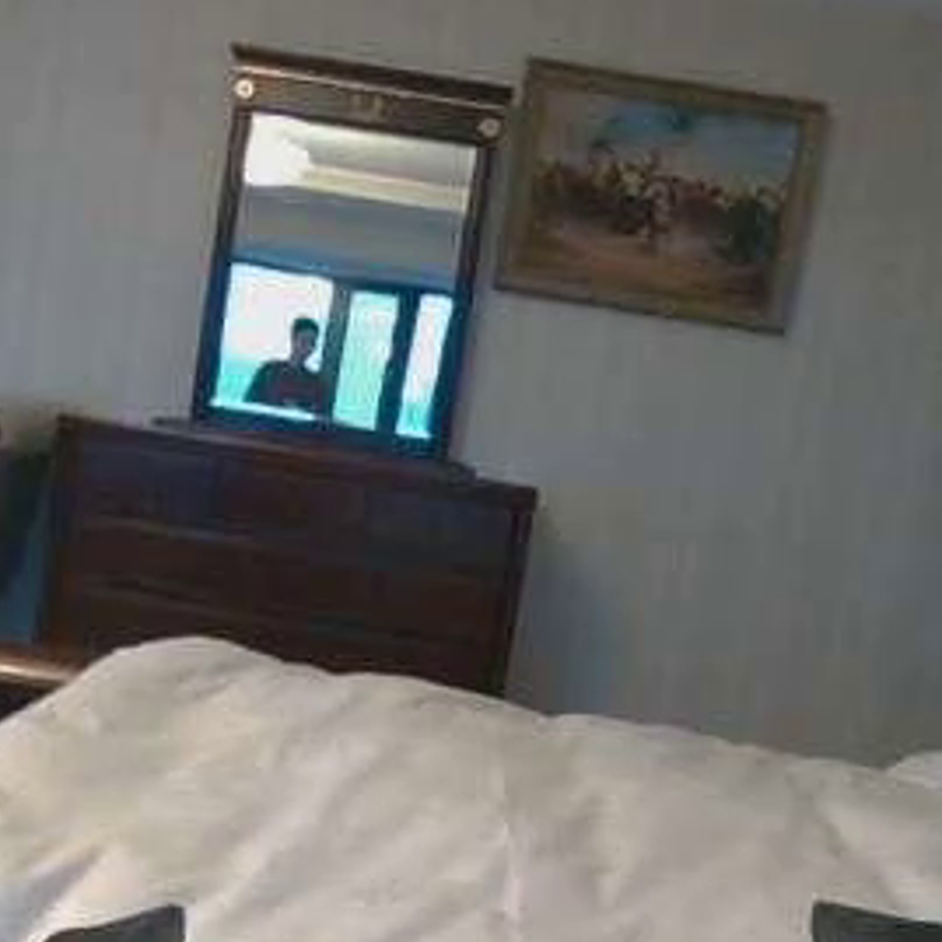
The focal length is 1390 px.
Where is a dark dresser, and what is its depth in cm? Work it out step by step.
Pixel: (292, 548)
Endpoints: (50, 534), (521, 576)
Span in pixels = √((521 − 50)² + (576 − 534)²) = 473 px
Real span ≈ 114.1 cm
Depth = focal length × real span / span in pixels = 1390 × 114.1 / 473 = 335.3 cm
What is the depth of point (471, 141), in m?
3.655
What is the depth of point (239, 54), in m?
3.610
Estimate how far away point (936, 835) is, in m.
1.407
